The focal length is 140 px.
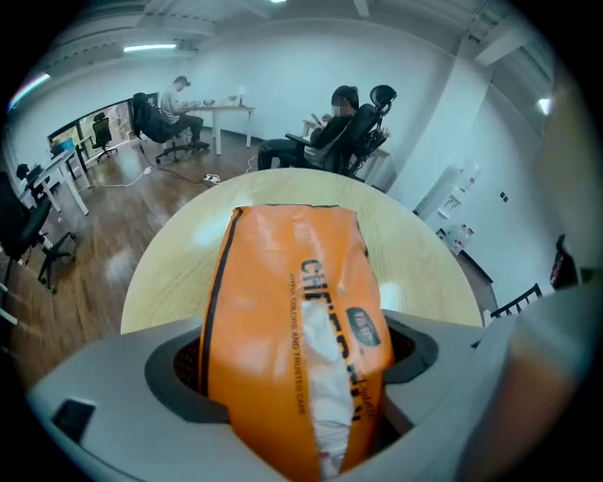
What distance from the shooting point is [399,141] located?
164.8cm

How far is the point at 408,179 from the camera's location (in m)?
1.783

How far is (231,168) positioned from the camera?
1.770m

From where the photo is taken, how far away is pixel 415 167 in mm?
1618

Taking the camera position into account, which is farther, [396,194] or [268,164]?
[396,194]

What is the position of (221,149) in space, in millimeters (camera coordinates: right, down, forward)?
(-1539, -1753, 2275)

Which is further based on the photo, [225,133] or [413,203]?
[225,133]

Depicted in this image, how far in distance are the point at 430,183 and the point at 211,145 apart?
400.2 centimetres

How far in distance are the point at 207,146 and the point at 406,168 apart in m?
3.356

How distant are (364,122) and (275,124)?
2.389 metres

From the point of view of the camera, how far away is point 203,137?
2.540 m

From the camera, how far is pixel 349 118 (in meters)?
0.744

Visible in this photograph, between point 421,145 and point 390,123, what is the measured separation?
21.70 inches

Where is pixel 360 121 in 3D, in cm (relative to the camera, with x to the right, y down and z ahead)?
(36.5, -73.4, 69.9)

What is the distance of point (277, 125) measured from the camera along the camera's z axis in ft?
7.604

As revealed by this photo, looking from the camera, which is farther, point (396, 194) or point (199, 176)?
point (396, 194)

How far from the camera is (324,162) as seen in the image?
100.2 centimetres
